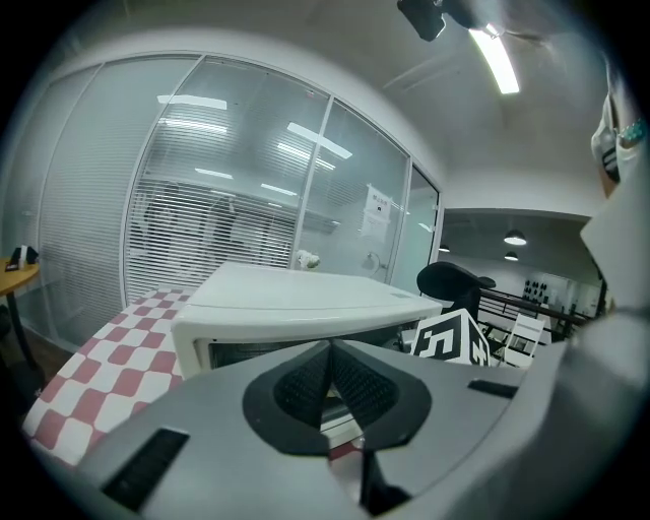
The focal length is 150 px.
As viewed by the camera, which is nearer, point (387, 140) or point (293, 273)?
point (293, 273)

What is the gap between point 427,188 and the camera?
1.742m

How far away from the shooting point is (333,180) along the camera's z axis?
1042 millimetres

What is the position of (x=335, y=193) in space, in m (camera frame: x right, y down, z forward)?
(0.067, -0.501, 1.068)

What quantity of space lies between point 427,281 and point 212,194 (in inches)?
43.45

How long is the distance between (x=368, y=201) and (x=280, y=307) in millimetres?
1275

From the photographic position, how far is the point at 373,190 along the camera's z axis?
1.237m

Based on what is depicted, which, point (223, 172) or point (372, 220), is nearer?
point (223, 172)

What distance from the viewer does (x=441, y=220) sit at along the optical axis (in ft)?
6.429

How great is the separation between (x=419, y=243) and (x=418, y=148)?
1.217 metres

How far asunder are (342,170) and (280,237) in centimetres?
69.4

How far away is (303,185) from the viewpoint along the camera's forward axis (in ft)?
3.103

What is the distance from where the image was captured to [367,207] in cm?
123.3

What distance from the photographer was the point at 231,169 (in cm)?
72.5

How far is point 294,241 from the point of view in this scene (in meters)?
0.971

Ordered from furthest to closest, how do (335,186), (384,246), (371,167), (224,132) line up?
(384,246)
(371,167)
(335,186)
(224,132)

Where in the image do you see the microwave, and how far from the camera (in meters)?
(296, 300), 0.185 meters

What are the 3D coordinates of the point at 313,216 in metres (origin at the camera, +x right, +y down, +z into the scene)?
(-0.090, -0.305, 1.017)
